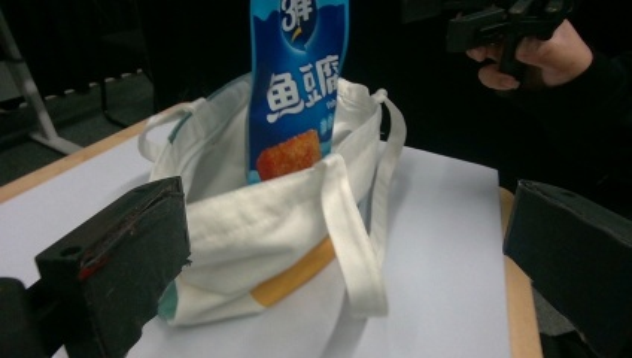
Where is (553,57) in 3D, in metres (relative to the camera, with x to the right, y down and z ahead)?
(0.200, -0.103, 0.271)

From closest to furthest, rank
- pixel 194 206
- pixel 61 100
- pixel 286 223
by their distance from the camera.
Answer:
pixel 194 206, pixel 286 223, pixel 61 100

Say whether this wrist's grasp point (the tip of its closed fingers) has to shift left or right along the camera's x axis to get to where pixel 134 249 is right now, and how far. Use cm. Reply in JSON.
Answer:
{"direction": "left", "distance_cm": 4.7}

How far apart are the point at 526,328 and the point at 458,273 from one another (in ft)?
0.222

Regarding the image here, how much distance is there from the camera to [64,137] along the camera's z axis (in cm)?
158.9

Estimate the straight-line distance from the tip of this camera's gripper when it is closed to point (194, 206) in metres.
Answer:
0.111

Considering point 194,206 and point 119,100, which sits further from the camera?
point 119,100

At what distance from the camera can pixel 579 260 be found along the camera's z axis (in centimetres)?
7.0

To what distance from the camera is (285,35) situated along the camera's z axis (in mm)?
257

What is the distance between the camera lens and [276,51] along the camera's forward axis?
250mm

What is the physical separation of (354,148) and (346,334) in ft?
0.504

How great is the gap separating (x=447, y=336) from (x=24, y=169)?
1.764 m

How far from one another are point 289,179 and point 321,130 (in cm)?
11.5

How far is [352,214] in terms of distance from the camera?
21.6 centimetres

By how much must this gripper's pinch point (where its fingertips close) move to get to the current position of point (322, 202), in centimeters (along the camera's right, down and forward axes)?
(-0.5, 0.8, 11.0)

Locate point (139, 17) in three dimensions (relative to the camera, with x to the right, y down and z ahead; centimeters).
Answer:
(-68.4, -62.8, 124.2)

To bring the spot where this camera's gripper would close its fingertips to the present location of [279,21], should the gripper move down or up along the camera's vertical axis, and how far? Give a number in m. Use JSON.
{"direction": "up", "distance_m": 0.127}

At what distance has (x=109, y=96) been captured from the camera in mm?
2013

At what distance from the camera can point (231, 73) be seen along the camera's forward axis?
5.039ft

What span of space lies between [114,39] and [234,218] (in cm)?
172.5

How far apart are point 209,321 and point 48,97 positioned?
233.7cm

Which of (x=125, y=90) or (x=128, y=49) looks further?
(x=125, y=90)

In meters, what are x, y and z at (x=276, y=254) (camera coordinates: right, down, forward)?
(-0.027, 0.051, 0.219)

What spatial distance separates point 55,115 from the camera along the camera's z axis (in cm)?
176.6

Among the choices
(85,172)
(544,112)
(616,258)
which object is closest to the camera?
(616,258)

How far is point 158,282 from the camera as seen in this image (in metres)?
0.074

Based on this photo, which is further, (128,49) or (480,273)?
(128,49)
